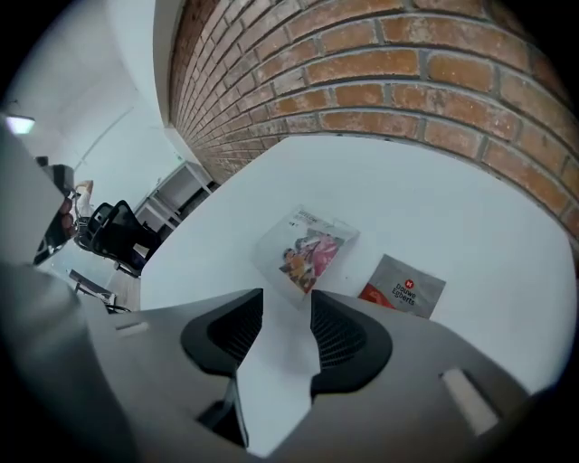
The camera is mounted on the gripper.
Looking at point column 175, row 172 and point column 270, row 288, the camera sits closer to point column 270, row 288.
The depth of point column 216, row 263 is 173 mm.
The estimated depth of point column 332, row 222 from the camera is 153 mm.
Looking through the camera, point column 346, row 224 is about 144 mm away.
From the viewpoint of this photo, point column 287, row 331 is 101 mm away.
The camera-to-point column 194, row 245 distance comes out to 217 mm.
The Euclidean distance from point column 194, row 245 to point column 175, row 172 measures 2336 mm.
